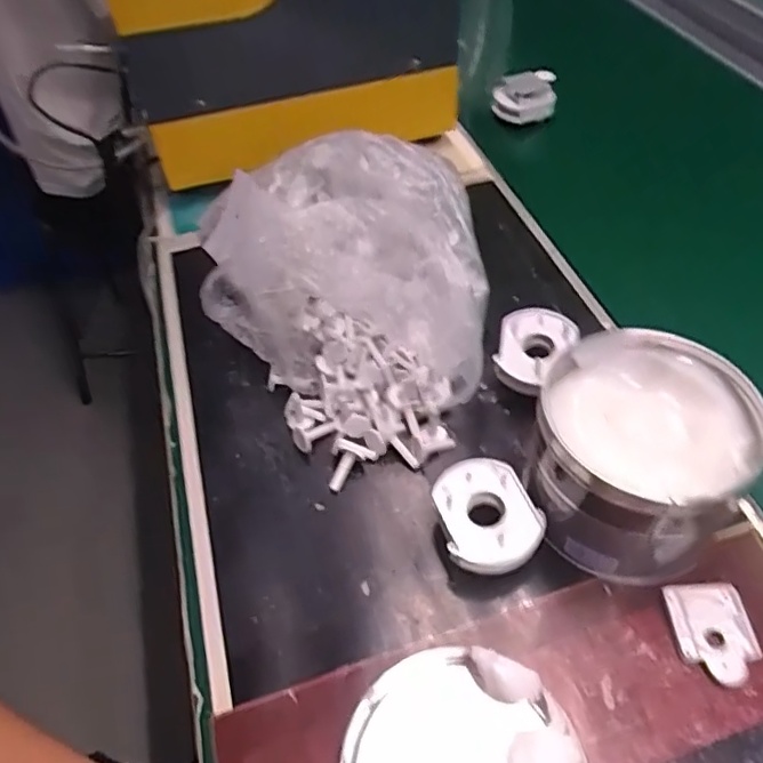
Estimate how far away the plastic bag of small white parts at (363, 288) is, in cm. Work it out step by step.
Opposite edges: (340, 130), (340, 489)
True size ≈ 29.3 cm
Apparent size = 489 − 130 = 359 px
Focal length ≈ 650 px
Distance = focal length × true size ÷ apparent size = 650 × 29.3 ÷ 359 = 53.1 cm
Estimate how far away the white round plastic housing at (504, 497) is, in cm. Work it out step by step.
Opposite edges: (488, 458), (488, 575)
True size ≈ 7.8 cm
Apparent size = 575 − 458 = 117 px
Distance = focal length × true size ÷ apparent size = 650 × 7.8 ÷ 117 = 43.3 cm
